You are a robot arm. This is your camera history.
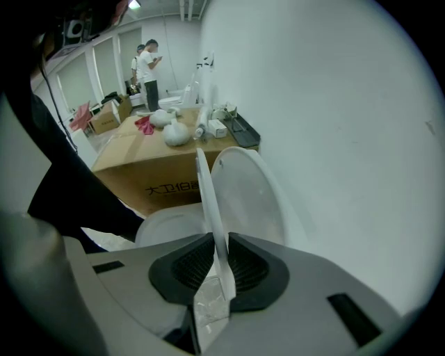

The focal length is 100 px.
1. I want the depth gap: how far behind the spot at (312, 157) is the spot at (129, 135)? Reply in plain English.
The additional distance from the camera to the spot at (129, 135), beyond the spot at (312, 157), is 21.0 cm.
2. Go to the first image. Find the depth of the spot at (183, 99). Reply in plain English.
The camera sees the spot at (183, 99) at a depth of 152.6 cm.
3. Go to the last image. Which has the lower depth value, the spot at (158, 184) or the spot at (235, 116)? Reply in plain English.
From the camera's viewpoint, the closer of the spot at (158, 184) and the spot at (235, 116) is the spot at (158, 184).
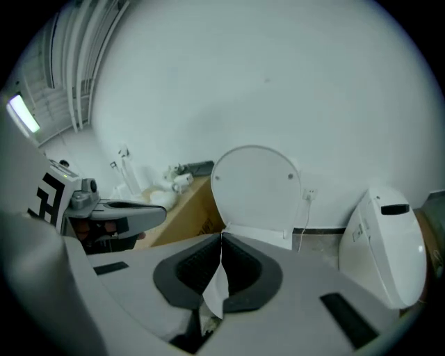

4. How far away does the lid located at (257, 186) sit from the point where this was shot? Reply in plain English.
The estimated depth of the lid located at (257, 186) from the camera is 39.4 cm.
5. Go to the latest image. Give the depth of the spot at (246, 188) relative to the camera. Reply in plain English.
The depth of the spot at (246, 188) is 41.7 cm.
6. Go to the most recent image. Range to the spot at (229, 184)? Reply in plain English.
Judging by eye, the spot at (229, 184) is 44.3 cm from the camera.
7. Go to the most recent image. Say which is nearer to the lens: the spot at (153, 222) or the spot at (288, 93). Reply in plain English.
In the depth comparison of the spot at (153, 222) and the spot at (288, 93), the closer one is the spot at (153, 222).
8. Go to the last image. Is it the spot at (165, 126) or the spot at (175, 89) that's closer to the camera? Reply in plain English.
Between the spot at (165, 126) and the spot at (175, 89), the lens is nearest to the spot at (175, 89).
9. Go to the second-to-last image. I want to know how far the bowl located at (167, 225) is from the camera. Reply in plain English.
The camera is separated from the bowl located at (167, 225) by 50.9 cm.
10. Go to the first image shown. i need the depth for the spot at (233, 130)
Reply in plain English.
The distance from the camera to the spot at (233, 130) is 53.2 cm.
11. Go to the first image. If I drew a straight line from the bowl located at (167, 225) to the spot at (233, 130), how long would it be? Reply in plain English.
The real-world distance between the bowl located at (167, 225) and the spot at (233, 130) is approximately 62.5 cm.
